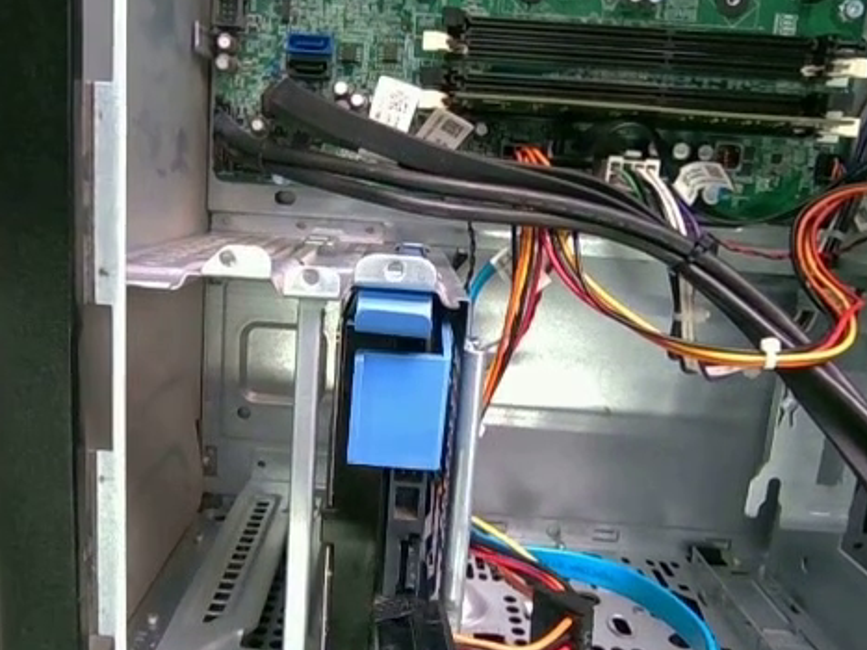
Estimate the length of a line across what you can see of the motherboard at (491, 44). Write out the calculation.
True size ≈ 23.9 cm
Edges: (212, 44), (864, 44)
Size in the image = 864 - 212 = 652 px
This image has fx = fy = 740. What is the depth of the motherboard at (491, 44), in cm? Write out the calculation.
Distance = focal length · true size / size in the image = 740 · 23.9 / 652 = 27.1 cm
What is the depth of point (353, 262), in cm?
17.8
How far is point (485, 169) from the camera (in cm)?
22.1
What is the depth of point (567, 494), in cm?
32.8
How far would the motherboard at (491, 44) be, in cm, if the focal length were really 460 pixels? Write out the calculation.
Distance = focal length · true size / size in the image = 460 · 23.9 / 652 = 16.9 cm
